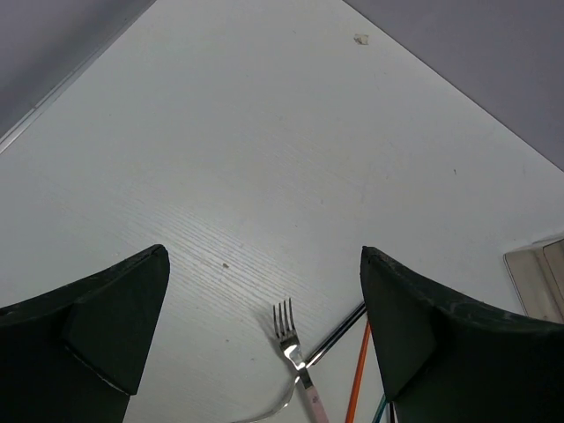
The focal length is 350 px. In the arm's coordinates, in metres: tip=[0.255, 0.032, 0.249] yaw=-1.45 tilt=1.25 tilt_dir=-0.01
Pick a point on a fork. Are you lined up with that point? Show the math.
Fork: at (286, 335)
Going straight down, the gripper lands at: (183, 301)
Offset right in the picture ≈ 0.115 m
Offset up in the picture ≈ -0.031 m
Picture right, in the arm's axes = (cos(yaw), sin(yaw)) = (cos(-1.45), sin(-1.45)) = (0.121, -0.993)
Picture up, in the arm's axes = (-sin(yaw), cos(yaw)) = (0.993, 0.121)
Move = offset right · picture right + offset up · picture up = 0.115 · (0.121, -0.993) + (-0.031) · (0.993, 0.121) = (-0.017, -0.118) m
Goal = tip + move = (0.255, 0.032) + (-0.017, -0.118) = (0.238, -0.086) m
Distance to move = √((-0.017)² + (-0.118)²) = 0.119 m
Lined up (within 0.02 m)? 0.119 ≥ 0.02, so no
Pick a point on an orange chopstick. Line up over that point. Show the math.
Orange chopstick: at (355, 391)
Going straight down, the gripper lands at: (183, 301)
Offset right in the picture ≈ 0.200 m
Offset up in the picture ≈ -0.093 m
Picture right, in the arm's axes = (cos(yaw), sin(yaw)) = (cos(-1.45), sin(-1.45)) = (0.121, -0.993)
Picture up, in the arm's axes = (-sin(yaw), cos(yaw)) = (0.993, 0.121)
Move = offset right · picture right + offset up · picture up = 0.200 · (0.121, -0.993) + (-0.093) · (0.993, 0.121) = (-0.068, -0.210) m
Goal = tip + move = (0.255, 0.032) + (-0.068, -0.210) = (0.187, -0.178) m
Distance to move = √((-0.068)² + (-0.210)²) = 0.221 m
Lined up already (within 0.02 m)? 0.221 ≥ 0.02, so no
